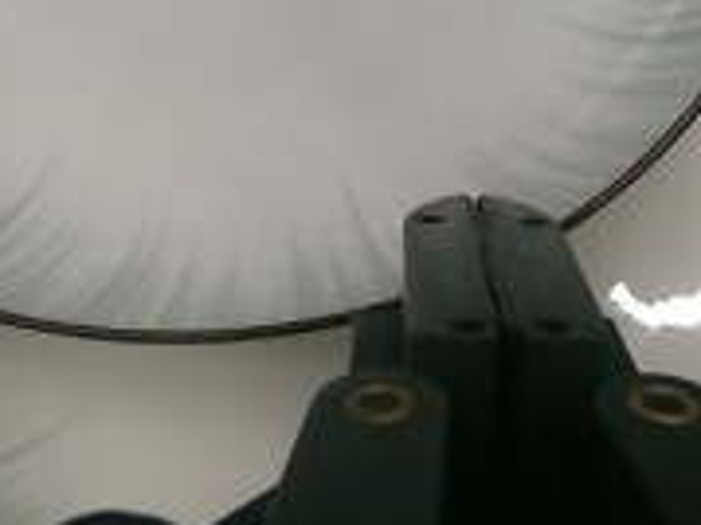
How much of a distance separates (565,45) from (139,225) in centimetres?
8.1

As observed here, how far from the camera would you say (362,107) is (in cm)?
15.4

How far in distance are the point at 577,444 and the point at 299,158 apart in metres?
0.09

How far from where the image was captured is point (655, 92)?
0.445ft

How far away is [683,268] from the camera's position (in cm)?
13.7

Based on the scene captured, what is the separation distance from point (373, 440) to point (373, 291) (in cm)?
6.3

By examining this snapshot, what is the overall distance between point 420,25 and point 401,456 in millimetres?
115

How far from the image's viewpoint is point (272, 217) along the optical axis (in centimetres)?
14.0

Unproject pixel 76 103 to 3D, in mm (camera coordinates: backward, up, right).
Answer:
(-159, 29, -50)

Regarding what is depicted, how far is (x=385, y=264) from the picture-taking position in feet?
0.43

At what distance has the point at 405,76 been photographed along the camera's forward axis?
157 millimetres

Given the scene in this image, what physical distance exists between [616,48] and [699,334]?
0.167 feet

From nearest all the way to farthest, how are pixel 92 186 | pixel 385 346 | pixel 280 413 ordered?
pixel 385 346
pixel 280 413
pixel 92 186

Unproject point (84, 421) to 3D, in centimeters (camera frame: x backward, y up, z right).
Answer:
(-11.6, -2.1, -3.5)

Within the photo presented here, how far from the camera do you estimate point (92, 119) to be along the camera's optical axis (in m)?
0.16

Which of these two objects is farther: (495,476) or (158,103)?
(158,103)

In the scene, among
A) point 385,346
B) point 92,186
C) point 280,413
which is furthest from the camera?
point 92,186

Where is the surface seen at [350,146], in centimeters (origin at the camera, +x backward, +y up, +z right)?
(-14.9, 2.0, 0.0)

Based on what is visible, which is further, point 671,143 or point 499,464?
point 671,143

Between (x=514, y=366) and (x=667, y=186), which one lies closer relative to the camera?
(x=514, y=366)

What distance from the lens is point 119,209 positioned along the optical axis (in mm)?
142

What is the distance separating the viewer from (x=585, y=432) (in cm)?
7.0
